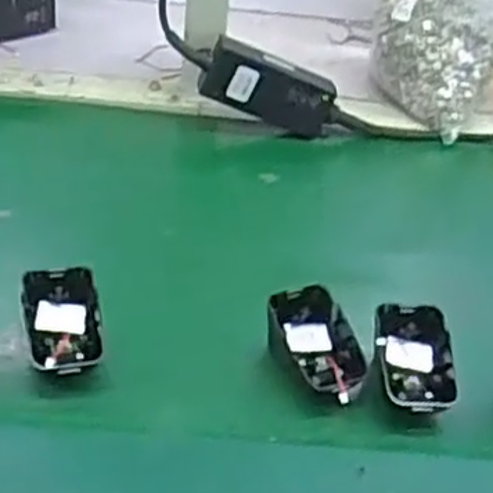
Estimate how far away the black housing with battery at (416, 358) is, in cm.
52.3
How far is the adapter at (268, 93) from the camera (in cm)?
76.8
